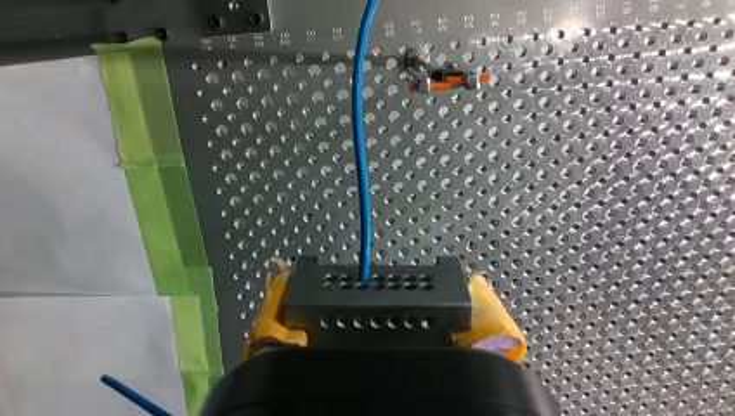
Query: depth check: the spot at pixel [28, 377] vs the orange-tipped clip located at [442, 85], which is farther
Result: The spot at pixel [28, 377]
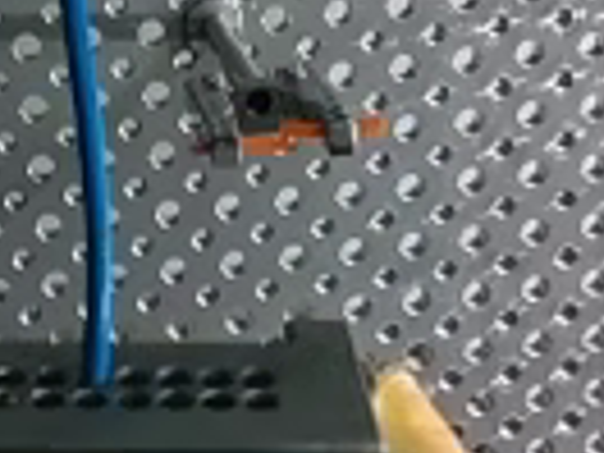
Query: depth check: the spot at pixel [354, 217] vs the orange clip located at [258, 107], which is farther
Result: The spot at pixel [354, 217]
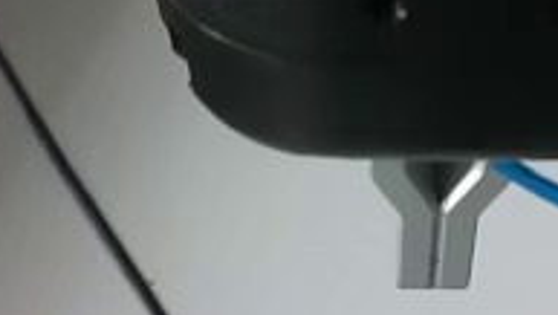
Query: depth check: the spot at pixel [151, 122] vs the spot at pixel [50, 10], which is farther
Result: The spot at pixel [50, 10]
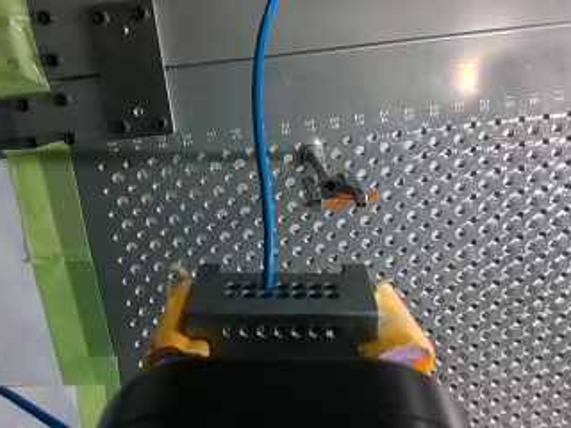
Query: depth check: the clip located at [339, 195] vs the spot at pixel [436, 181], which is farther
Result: The spot at pixel [436, 181]
